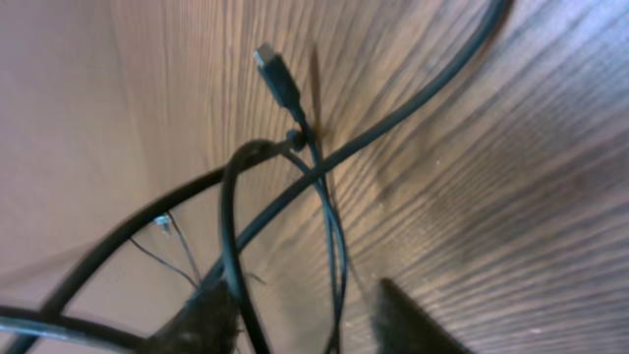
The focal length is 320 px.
### For my depth test, please say which of pixel (369, 258) and pixel (102, 81) is the farther object. Tell me briefly.
Farther: pixel (102, 81)

### Is pixel (437, 85) more than 200 mm from where the picture was taken? (yes/no)
No.

### How much farther off is pixel (168, 165) than pixel (568, 165)? [mm] Tell me briefly.
Roughly 355 mm.

### Compute the norm of the vector from pixel (168, 165) to pixel (102, 81). [mm] Tell me briefly.
About 169 mm.

### What's the spatial distance between pixel (251, 26) and pixel (437, 85)? [mm] Tell me briefly.
Roughly 126 mm.

